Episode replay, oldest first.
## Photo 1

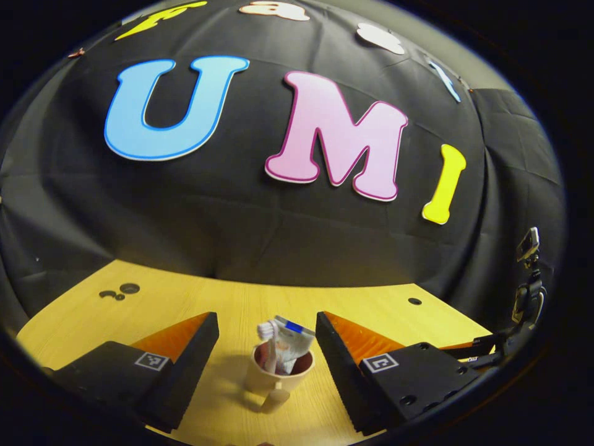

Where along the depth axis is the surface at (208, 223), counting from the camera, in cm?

40.5 cm

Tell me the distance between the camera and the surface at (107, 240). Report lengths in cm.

33.9 cm

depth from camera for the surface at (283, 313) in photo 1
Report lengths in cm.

40.8 cm

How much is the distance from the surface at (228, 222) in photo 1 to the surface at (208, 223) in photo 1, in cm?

4.4 cm

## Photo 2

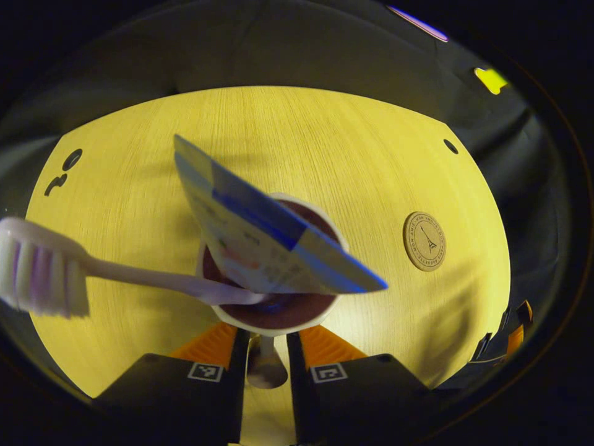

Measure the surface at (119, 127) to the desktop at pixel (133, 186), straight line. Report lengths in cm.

17.7 cm

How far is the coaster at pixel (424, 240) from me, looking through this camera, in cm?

23.7 cm

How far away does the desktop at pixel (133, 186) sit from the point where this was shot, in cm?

17.7 cm

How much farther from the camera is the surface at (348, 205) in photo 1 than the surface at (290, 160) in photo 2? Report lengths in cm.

23.3 cm

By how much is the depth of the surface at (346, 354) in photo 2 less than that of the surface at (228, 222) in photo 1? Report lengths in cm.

33.1 cm

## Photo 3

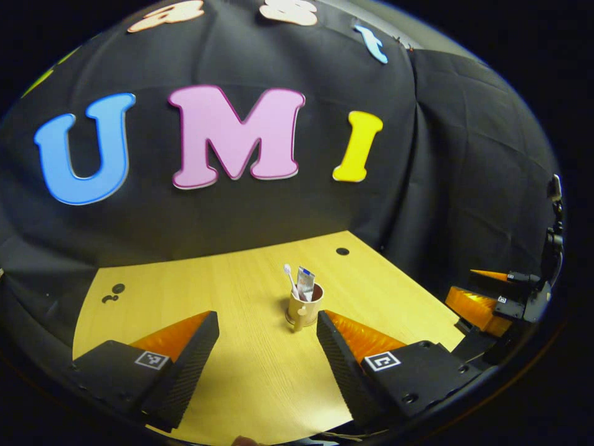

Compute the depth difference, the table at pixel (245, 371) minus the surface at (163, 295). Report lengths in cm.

-16.0 cm

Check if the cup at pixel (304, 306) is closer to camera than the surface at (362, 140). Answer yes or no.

yes

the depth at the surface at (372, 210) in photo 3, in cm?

86.6 cm

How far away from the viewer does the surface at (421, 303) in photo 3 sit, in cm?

46.6 cm

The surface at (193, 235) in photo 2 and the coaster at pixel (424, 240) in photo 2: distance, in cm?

29.1 cm

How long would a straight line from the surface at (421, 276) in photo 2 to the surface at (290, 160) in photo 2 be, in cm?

24.0 cm

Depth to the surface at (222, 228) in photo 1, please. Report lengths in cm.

41.9 cm

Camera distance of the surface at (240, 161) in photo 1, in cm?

36.8 cm

